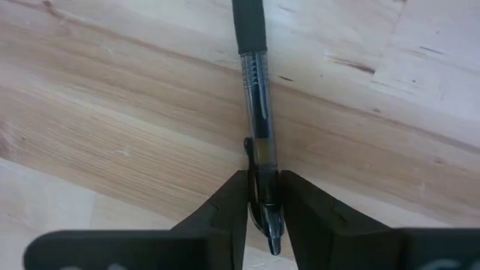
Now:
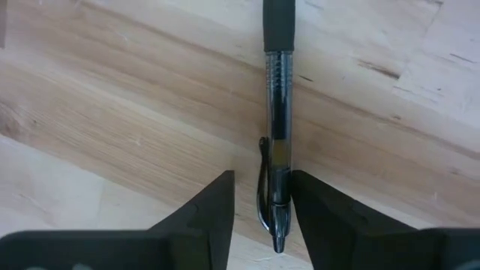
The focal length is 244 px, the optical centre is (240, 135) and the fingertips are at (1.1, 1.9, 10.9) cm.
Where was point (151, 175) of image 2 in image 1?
[141, 184]
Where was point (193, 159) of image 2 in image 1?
[181, 165]
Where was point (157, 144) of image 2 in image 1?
[145, 153]
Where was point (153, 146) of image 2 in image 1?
[141, 155]
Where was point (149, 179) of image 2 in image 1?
[140, 189]
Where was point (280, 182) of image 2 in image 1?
[268, 181]
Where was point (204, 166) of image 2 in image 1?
[193, 171]
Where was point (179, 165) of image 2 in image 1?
[168, 172]
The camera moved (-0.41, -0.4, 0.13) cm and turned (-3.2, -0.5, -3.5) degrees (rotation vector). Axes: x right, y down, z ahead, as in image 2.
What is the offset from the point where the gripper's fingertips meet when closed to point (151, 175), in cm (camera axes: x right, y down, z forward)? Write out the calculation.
Same point in image 1: (141, 184)
Lens distortion: small
Corrected for the turn = (141, 184) rotated by (3.2, 0.5, 3.5) degrees = (142, 164)
Parallax in y = 164 − 175 = -11 px
Pixels from centre = 164 − 135 = 29 px
Depth = (focal length × move down − pixels from centre × move ahead) ÷ parallax = (244 × (-0.4) − 29 × 0.13) ÷ (-11) = (-97.6 − 3.77) ÷ (-11) = -101.37 ÷ (-11) = 9.2 cm
Right of the camera = (x − centre x) × depth ÷ focal length = (151 − 240) × 9.2 ÷ 244 = -3.4 cm
Down from the camera = (y − centre y) × depth ÷ focal length = (175 − 135) × 9.2 ÷ 244 = 1.5 cm
From the fingertips = (right, down, depth) − fingertips = (-3.4, 1.5, 9.2) − (1.1, 1.9, 10.9) = (-4.5, -0.4, -1.7) cm
If I closed now, would that point be between the fingertips? maybe
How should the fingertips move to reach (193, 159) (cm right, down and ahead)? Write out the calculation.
Same point in image 1: (181, 165)
Lens distortion: small
Corrected for the turn = (181, 165) rotated by (3.2, 0.5, 3.5) degrees = (182, 148)
Parallax in x = 182 − 193 = -11 px
Pixels from centre = 182 − 240 = -58 px
Depth = (focal length × move right − pixels from centre × move ahead) ÷ parallax = (244 × (-0.41) − (-58) × 0.13) ÷ (-11) = (-100.04 − (-7.54)) ÷ (-11) = -92.5 ÷ (-11) = 8.4 cm
Right of the camera = (x − centre x) × depth ÷ focal length = (193 − 240) × 8.4 ÷ 244 = -1.6 cm
Down from the camera = (y − centre y) × depth ÷ focal length = (159 − 135) × 8.4 ÷ 244 = 0.8 cm
From the fingertips = (right, down, depth) − fingertips = (-1.6, 0.8, 8.4) − (1.1, 1.9, 10.9) = (-2.7, -1.1, -2.5) cm
If I closed now, would that point be between the fingertips? no
